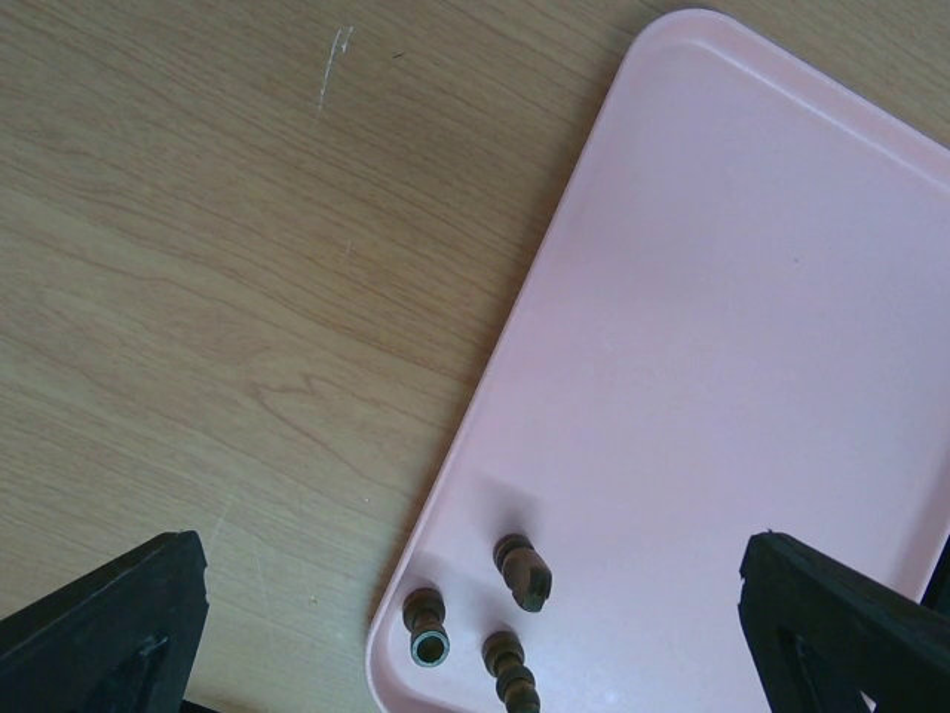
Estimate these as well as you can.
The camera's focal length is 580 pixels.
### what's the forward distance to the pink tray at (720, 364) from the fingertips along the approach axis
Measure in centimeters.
Around 15.1 cm.

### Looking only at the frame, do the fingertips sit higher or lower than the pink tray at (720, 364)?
Lower.

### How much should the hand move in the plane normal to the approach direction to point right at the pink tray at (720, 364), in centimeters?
Right: 10.5 cm; down: 3.4 cm.

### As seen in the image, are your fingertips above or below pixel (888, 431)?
Below.

